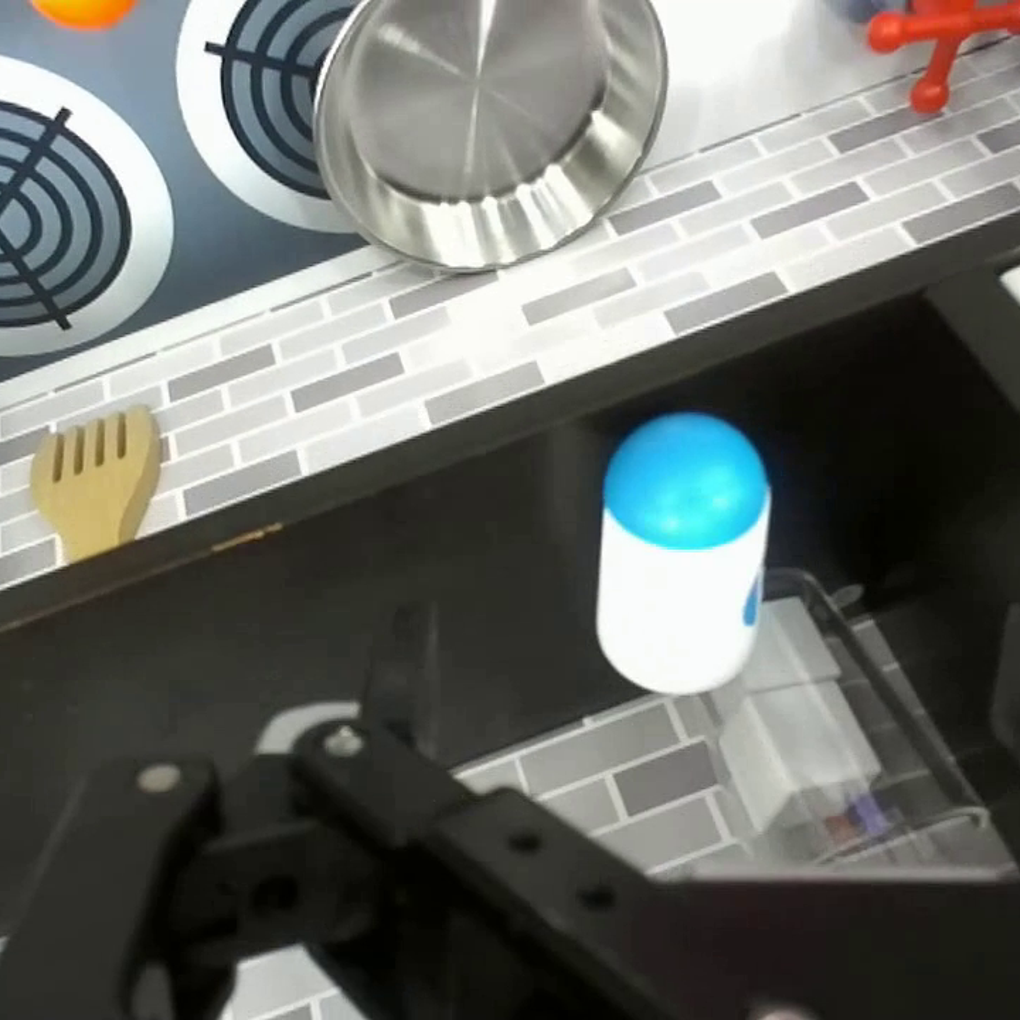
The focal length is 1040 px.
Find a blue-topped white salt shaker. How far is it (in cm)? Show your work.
Location: (684, 519)
Edges: (600, 548), (763, 559)
Span in the image = √((763 − 600)² + (559 − 548)²) = 163 px
Real span ≈ 2.8 cm
Distance from the camera = focal length × real span ÷ span in the image = 1040 × 2.8 ÷ 163 = 17.9 cm
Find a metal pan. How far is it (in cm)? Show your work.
Location: (490, 97)
Edges: (315, 135), (653, 135)
Span in the image = 653 − 315 = 338 px
Real span ≈ 11.9 cm
Distance from the camera = focal length × real span ÷ span in the image = 1040 × 11.9 ÷ 338 = 36.6 cm
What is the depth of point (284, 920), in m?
0.115
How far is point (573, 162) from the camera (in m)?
0.383
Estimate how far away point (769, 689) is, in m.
0.242
